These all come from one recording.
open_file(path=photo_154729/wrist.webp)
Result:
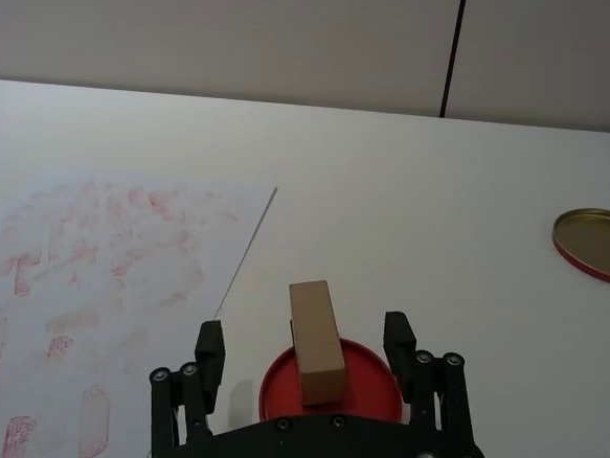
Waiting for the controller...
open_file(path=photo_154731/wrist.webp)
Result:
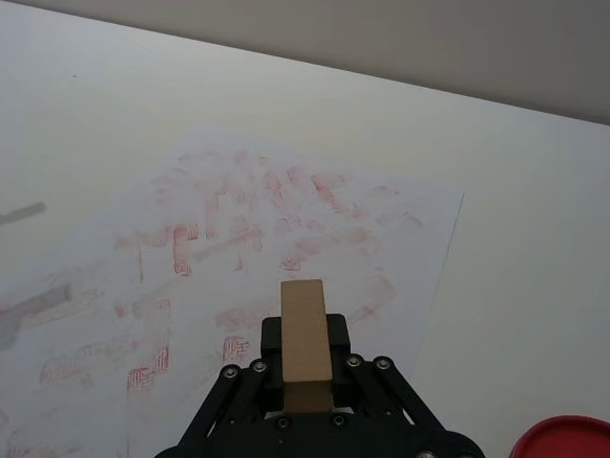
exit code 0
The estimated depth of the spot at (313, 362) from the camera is 0.149 meters.
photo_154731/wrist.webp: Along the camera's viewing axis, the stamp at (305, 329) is 0.160 meters out.
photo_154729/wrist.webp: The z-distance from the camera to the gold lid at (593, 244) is 0.274 meters.
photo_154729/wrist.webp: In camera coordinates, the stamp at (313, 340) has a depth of 0.176 meters.
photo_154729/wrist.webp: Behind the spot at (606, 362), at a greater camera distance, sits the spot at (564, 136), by 0.156 meters.
